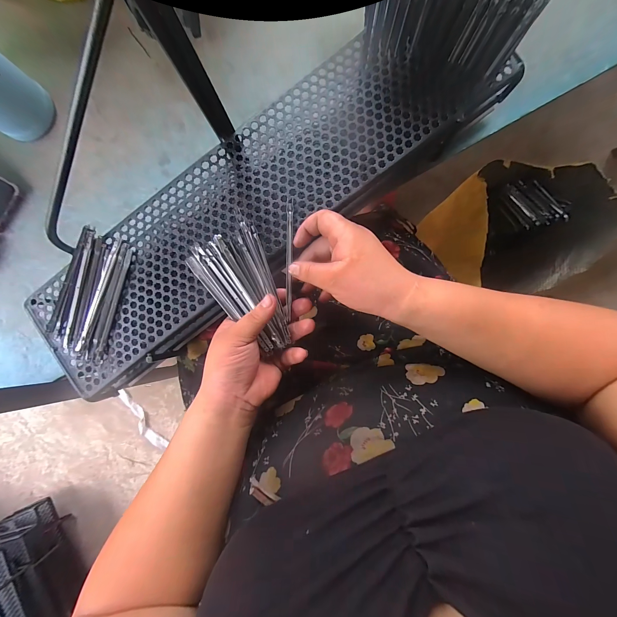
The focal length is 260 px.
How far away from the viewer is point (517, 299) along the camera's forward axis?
23.6cm

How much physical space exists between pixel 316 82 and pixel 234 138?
0.364ft

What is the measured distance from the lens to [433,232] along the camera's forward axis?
2.139ft

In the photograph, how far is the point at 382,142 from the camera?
11.31 inches

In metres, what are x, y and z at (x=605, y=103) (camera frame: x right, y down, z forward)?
(0.851, -0.587, 0.755)

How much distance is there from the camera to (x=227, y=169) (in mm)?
302

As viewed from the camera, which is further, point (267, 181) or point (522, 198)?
point (522, 198)

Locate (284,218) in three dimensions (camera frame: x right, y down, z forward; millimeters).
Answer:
(-27, -100, 294)

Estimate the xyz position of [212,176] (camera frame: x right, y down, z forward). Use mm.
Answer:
(-110, -152, 303)

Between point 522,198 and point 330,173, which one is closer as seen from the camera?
point 330,173

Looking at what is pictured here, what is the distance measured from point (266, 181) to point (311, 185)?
51 mm

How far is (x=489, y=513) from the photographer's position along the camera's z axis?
0.144 metres

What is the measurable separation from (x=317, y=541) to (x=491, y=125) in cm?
49.9

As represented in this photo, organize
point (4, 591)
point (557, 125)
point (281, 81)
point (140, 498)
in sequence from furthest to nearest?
point (557, 125) > point (4, 591) > point (281, 81) > point (140, 498)

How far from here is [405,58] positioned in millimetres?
286

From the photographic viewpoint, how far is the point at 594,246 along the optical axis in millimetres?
550

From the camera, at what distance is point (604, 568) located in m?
0.114

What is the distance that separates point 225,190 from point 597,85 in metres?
1.122

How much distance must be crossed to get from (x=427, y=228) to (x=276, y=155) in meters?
0.496

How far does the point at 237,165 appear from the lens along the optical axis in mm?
300

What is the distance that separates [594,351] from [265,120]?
382 mm

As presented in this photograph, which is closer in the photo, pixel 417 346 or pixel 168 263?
pixel 168 263

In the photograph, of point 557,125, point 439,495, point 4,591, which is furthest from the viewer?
point 557,125
